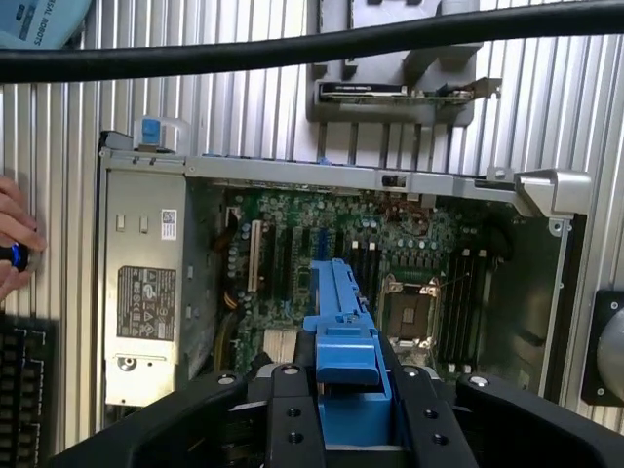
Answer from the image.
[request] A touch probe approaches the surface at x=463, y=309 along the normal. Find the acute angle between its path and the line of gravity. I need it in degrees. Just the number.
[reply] 2
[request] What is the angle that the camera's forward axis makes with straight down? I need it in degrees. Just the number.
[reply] 6
